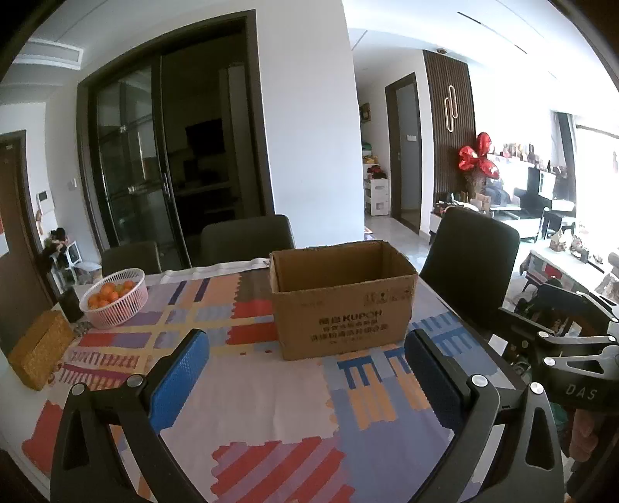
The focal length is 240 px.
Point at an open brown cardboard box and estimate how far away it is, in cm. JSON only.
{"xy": [341, 313], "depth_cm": 35.7}
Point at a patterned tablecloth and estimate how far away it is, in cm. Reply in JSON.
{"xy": [271, 399], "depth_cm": 33.0}
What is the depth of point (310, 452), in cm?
24.3
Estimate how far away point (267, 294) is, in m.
0.61
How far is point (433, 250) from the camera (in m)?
0.88
